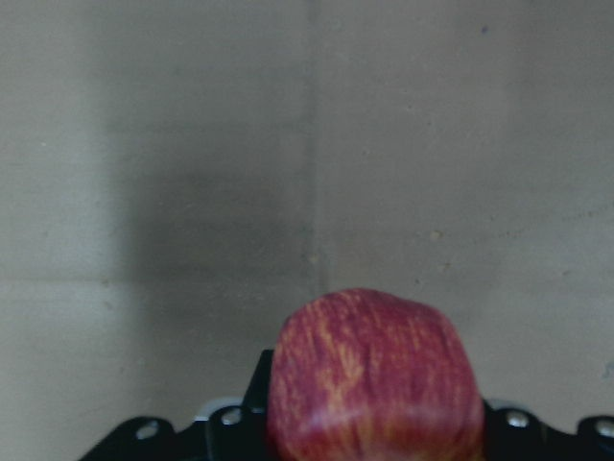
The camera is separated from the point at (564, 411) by 20.2 cm.
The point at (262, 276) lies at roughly 18.3 cm from the camera.
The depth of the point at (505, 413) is 10.7 cm.
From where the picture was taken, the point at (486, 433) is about 10.6 cm away.
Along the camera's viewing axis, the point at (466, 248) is 17.8 cm out.
